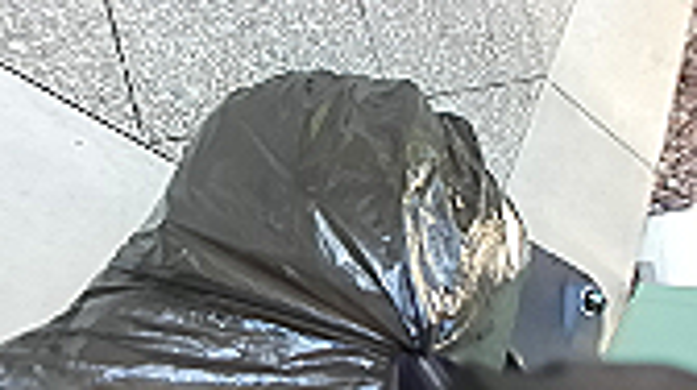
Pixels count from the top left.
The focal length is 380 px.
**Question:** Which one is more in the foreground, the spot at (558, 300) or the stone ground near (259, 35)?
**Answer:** spot at (558, 300)

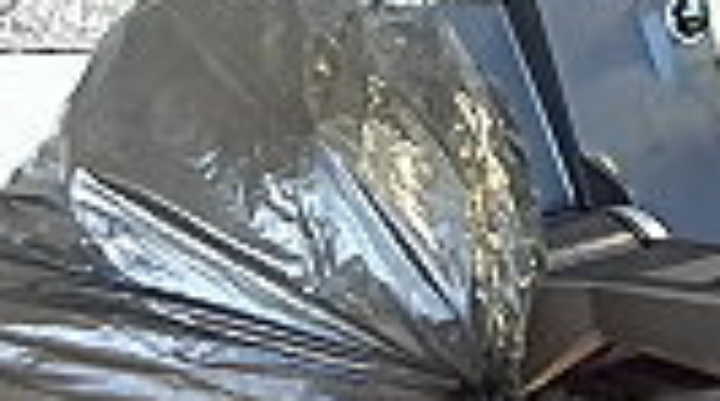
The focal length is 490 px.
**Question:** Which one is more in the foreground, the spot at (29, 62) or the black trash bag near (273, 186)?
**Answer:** black trash bag near (273, 186)

